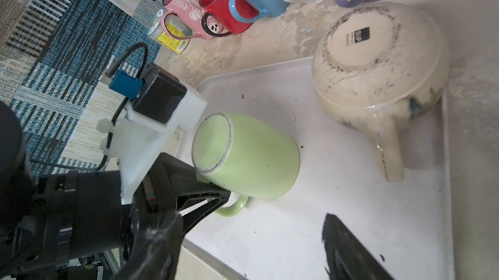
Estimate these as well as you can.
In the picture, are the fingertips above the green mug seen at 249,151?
no

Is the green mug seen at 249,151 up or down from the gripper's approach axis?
down

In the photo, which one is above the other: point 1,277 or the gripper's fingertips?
the gripper's fingertips

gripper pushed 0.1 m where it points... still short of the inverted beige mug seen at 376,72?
no

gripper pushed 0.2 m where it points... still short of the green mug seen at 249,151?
no

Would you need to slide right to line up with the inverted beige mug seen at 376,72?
yes

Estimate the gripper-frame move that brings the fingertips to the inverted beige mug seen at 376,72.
0.086 m to the right, 0.046 m up, 0.074 m forward

